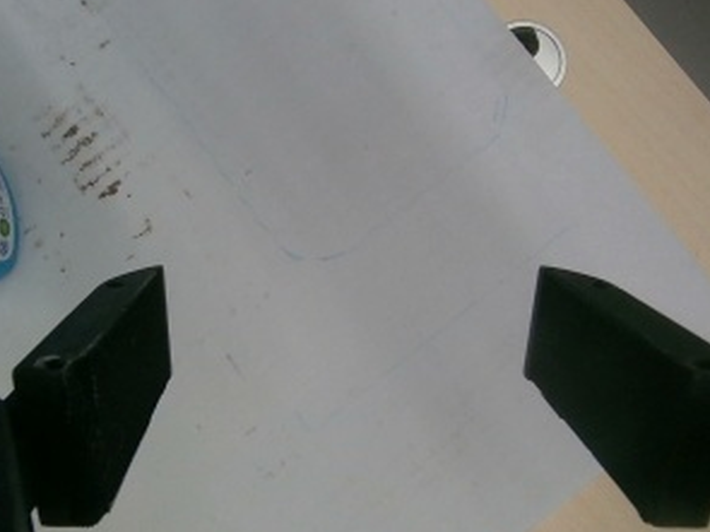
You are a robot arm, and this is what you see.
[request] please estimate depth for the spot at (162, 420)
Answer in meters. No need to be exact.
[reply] From the viewpoint of this photo, the spot at (162, 420) is 0.30 m away.
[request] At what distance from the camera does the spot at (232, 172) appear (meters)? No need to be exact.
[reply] The range from the camera to the spot at (232, 172) is 0.32 m.
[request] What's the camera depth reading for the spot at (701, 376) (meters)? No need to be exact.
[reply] The estimated depth of the spot at (701, 376) from the camera is 0.07 m.
